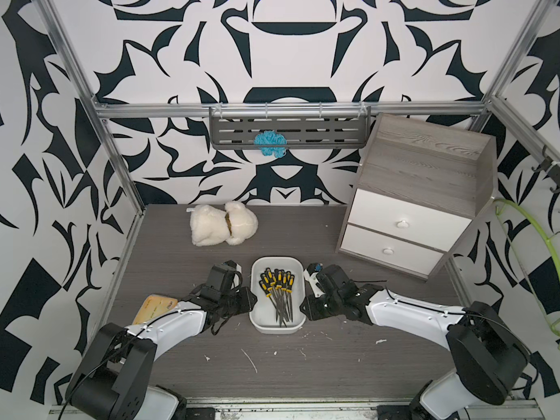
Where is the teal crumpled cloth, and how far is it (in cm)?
(266, 137), 92.3 cm
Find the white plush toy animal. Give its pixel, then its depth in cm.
(210, 225), 101.0 cm
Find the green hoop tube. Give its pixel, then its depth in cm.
(501, 201), 87.3 cm
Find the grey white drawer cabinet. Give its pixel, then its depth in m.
(419, 185), 0.844 m
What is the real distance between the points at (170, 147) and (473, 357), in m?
1.013
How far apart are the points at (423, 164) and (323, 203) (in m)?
0.440
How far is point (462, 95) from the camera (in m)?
0.936
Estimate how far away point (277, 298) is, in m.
0.961
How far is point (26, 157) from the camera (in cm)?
69.7
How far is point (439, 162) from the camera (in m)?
0.910
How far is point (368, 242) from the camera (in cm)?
94.4
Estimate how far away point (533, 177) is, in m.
0.795
